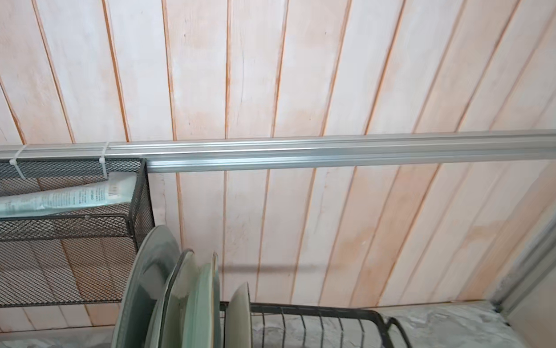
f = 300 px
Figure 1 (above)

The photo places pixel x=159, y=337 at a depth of 172 mm.
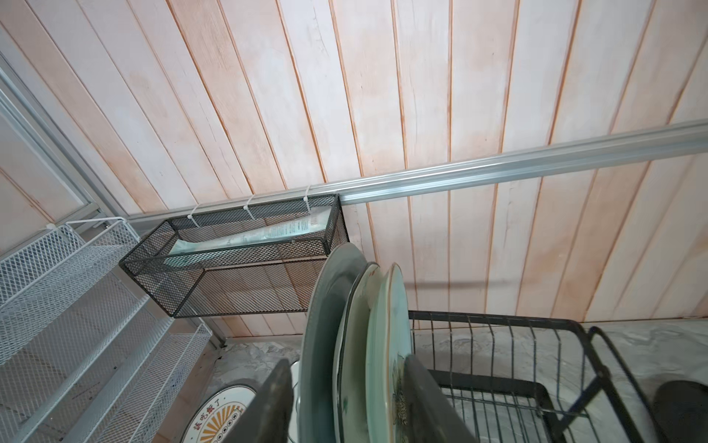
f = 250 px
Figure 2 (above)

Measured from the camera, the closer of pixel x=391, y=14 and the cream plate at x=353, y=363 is the cream plate at x=353, y=363.
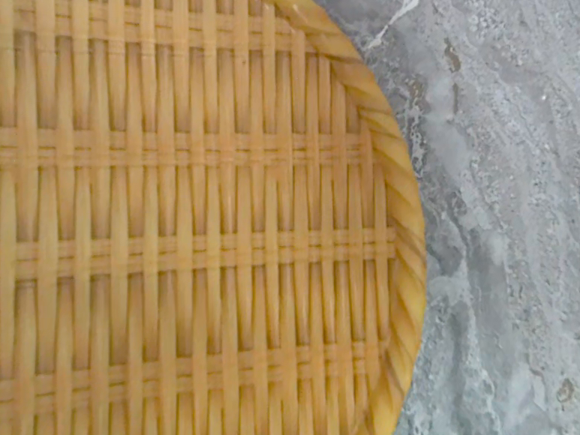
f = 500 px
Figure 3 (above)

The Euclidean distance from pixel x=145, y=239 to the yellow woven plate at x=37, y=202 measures 27 mm.
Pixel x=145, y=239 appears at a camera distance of 148 mm.
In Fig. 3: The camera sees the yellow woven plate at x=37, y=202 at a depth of 144 mm.
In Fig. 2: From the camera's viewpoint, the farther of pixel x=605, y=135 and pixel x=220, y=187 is pixel x=220, y=187.
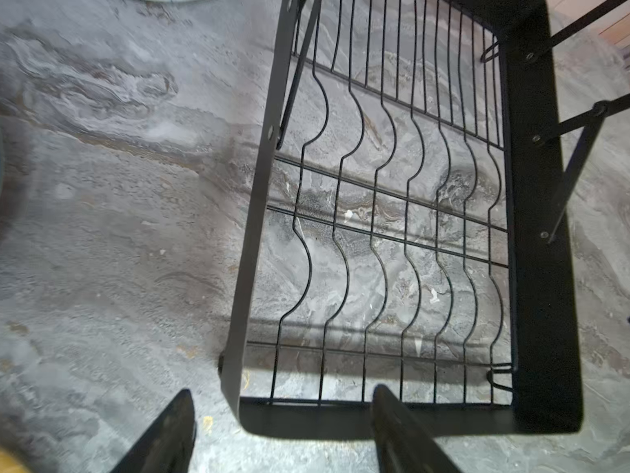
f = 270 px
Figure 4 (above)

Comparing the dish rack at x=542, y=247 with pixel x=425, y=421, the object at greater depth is the dish rack at x=542, y=247.
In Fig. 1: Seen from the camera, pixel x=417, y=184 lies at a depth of 564 mm.
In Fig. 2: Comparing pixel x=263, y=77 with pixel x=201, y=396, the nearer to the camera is pixel x=263, y=77.
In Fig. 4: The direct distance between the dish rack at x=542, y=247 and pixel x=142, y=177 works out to 357 mm.
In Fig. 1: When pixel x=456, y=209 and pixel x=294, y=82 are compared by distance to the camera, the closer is pixel x=294, y=82.
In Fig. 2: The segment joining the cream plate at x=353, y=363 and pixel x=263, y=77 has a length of 368 mm.
